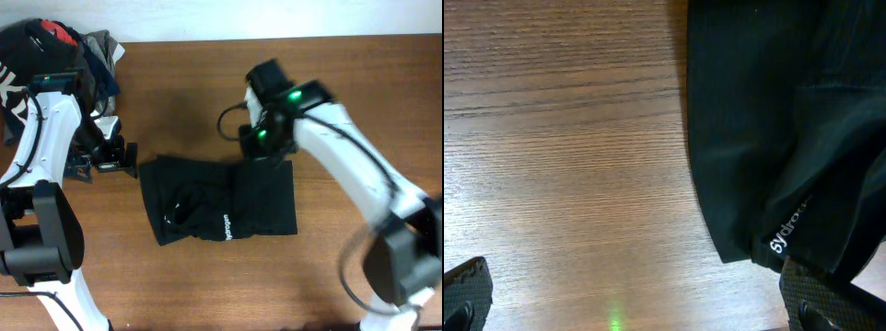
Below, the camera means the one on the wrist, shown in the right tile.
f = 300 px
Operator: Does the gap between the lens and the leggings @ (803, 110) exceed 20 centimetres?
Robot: nope
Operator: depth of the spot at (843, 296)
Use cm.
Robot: 7.2 centimetres
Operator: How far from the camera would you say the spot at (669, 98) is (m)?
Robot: 0.164 metres
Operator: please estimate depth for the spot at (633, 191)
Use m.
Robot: 0.198 metres
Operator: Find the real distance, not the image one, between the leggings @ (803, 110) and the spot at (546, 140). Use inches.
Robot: 5.2 inches
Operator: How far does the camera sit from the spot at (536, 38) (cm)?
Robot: 13.1 centimetres
